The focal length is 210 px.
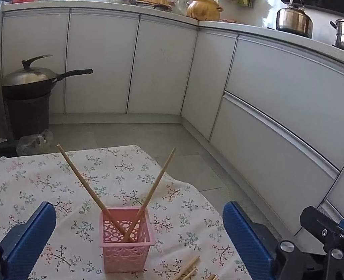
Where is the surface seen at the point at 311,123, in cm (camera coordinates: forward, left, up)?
(64.7, -53.1, 6.4)

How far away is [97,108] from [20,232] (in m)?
1.28

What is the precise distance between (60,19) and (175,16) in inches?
27.33

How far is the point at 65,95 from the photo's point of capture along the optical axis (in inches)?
43.94

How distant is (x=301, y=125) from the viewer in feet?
2.27

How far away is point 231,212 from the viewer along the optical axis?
10.8 cm

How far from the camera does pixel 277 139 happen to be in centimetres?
80.4

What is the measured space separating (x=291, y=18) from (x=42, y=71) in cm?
133.0

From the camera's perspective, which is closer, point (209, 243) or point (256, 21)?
point (209, 243)

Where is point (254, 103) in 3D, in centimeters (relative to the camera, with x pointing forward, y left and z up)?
(91.4, -39.2, 17.2)

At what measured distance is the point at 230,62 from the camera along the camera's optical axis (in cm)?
102.9

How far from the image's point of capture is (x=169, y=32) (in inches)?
46.76

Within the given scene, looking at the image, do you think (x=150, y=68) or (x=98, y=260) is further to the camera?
(x=150, y=68)

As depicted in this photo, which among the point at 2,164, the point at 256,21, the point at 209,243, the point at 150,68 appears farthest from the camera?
the point at 256,21

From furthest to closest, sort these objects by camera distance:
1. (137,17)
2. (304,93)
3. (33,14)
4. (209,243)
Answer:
(137,17) > (33,14) > (304,93) > (209,243)

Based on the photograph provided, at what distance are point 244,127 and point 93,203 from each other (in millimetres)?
805

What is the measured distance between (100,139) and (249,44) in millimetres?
986

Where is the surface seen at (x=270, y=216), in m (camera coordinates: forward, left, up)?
(0.850, -0.474, -0.349)

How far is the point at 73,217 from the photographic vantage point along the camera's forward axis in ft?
1.22

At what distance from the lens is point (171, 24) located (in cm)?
116.4

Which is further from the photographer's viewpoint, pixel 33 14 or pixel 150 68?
pixel 150 68

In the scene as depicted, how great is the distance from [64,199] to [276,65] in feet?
2.98

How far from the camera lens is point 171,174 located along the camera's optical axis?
1041mm
